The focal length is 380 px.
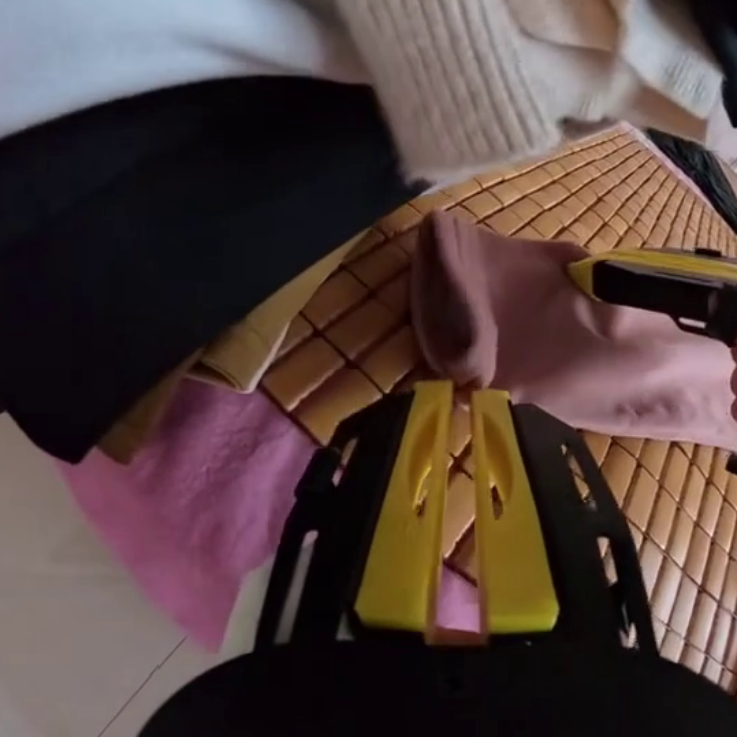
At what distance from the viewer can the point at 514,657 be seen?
0.045m

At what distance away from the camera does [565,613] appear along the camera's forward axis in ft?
0.172

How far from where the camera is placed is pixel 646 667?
0.036m

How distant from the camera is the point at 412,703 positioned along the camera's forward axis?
0.042m

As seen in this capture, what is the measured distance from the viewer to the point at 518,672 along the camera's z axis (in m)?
0.042

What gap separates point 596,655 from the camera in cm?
4.1

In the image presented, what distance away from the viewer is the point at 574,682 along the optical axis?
38 mm

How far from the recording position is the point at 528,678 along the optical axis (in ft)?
0.135

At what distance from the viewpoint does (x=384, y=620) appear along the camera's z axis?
0.195 feet
